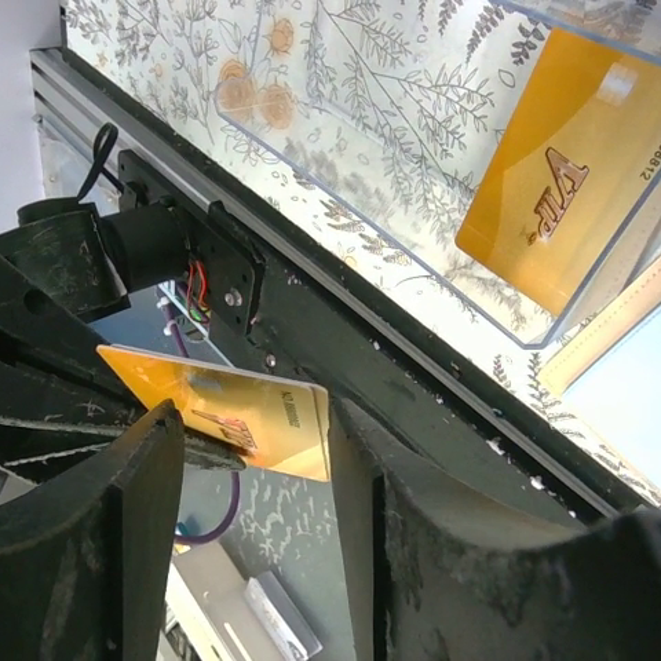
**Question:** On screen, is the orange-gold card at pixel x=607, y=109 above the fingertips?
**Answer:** yes

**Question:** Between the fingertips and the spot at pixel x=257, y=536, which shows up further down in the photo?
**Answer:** the spot at pixel x=257, y=536

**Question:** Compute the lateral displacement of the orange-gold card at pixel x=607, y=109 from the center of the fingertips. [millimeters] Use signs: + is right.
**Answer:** +106

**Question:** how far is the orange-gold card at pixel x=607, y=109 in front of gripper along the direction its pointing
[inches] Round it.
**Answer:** 3

